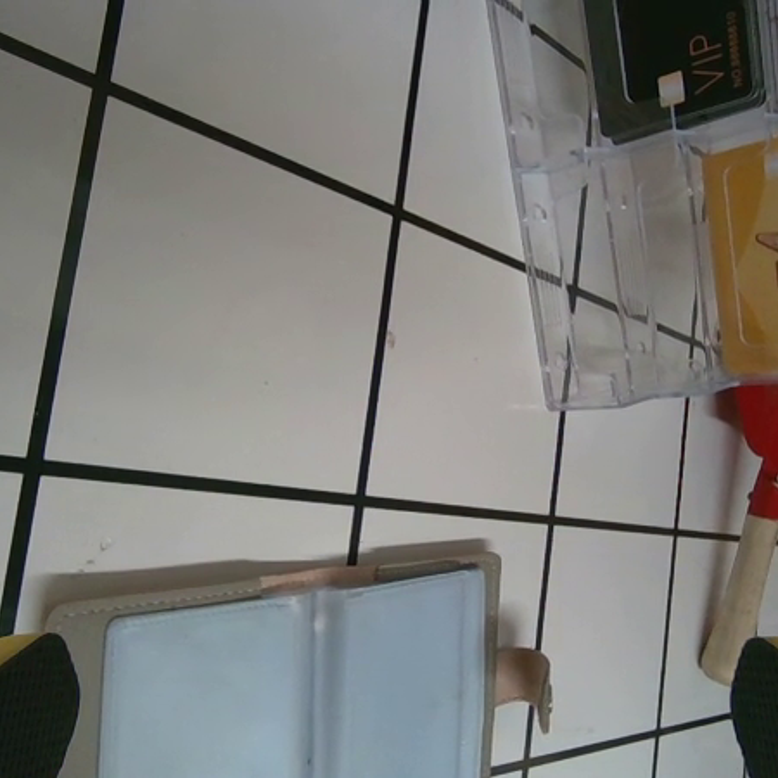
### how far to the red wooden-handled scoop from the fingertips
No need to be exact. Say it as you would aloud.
three hundred twenty-seven millimetres

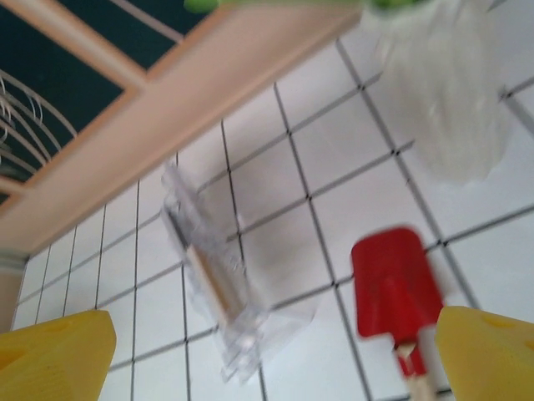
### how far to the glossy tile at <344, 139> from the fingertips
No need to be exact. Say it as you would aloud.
three hundred three millimetres

